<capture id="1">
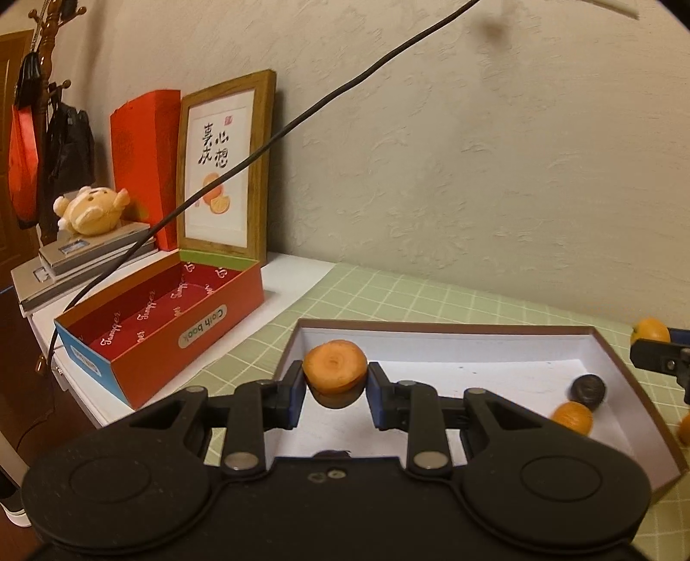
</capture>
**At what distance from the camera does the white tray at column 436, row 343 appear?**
30.3 cm

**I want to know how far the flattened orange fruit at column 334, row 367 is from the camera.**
14.3 cm

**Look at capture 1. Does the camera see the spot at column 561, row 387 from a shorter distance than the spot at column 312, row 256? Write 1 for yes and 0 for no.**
1

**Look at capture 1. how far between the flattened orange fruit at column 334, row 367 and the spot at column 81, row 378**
33.1 cm

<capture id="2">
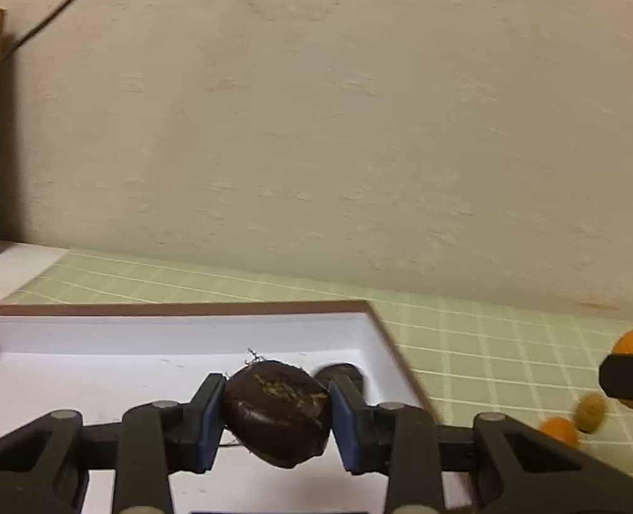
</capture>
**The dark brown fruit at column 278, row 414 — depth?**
13.2 cm

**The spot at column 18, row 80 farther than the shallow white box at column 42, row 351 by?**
18.4 cm

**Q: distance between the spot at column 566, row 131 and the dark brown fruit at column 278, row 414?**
44.4 cm

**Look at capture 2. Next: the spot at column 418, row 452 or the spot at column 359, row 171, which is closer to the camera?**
the spot at column 418, row 452

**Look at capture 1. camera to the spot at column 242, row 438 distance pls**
7.0 cm

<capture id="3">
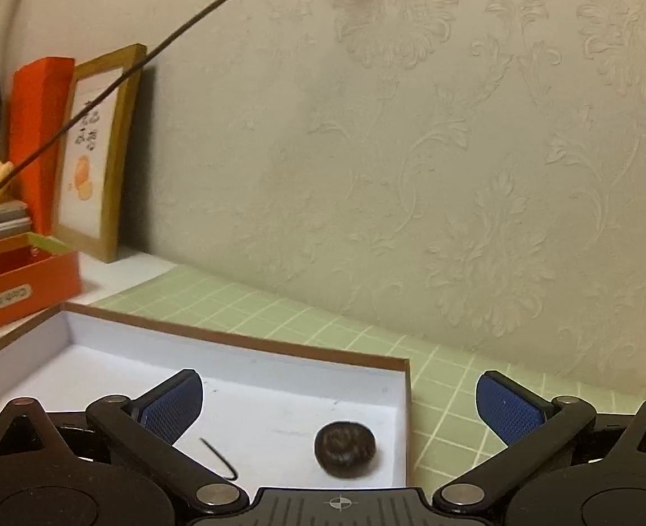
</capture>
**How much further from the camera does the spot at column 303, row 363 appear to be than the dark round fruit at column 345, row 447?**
8.0 cm

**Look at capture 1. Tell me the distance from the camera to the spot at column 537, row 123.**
33.4 cm

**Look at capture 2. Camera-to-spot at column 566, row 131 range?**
42.8 cm

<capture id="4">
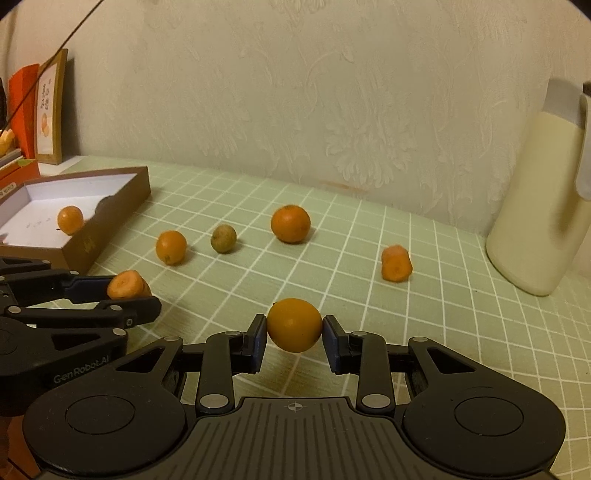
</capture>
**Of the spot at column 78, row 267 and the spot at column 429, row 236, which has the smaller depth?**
the spot at column 78, row 267

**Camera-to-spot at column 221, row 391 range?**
6.2 cm

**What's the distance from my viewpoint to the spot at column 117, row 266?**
24.9 cm

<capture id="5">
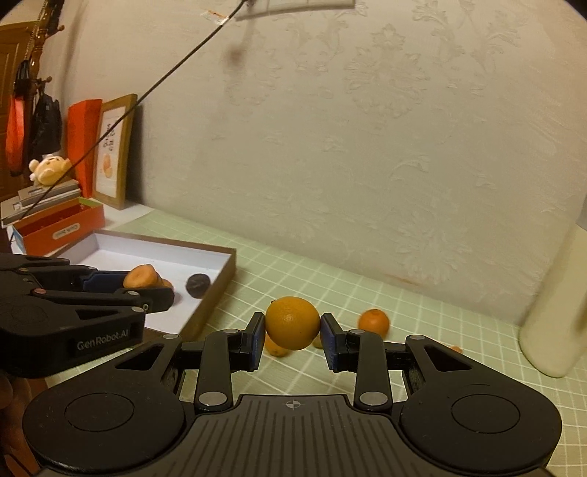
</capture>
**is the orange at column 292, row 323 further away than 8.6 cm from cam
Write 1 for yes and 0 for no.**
1

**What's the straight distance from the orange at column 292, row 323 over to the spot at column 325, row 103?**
42.1 cm

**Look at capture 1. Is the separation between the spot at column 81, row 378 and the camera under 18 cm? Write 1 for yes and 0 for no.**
0

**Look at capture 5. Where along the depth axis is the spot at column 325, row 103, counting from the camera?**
42.8 cm

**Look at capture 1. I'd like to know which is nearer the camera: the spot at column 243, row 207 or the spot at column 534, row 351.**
the spot at column 534, row 351

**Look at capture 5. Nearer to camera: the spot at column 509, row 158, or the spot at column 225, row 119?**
the spot at column 509, row 158

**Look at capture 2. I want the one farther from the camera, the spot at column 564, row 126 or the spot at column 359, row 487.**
the spot at column 564, row 126

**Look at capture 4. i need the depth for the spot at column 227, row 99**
40.9 cm

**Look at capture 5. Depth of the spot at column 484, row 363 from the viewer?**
29.6 cm

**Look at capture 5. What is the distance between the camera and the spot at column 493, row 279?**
39.0 cm

